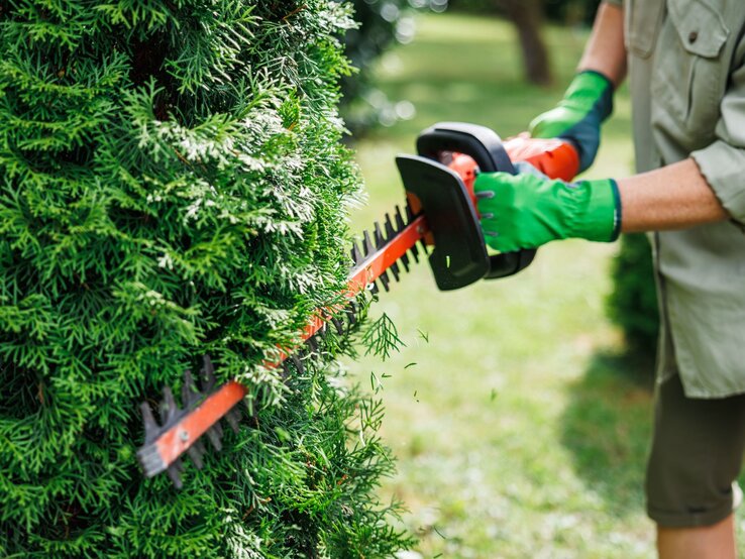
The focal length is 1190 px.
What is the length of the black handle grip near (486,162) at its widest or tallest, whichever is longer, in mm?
202 millimeters end to end.
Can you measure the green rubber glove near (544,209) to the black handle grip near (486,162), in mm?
~95 millimeters
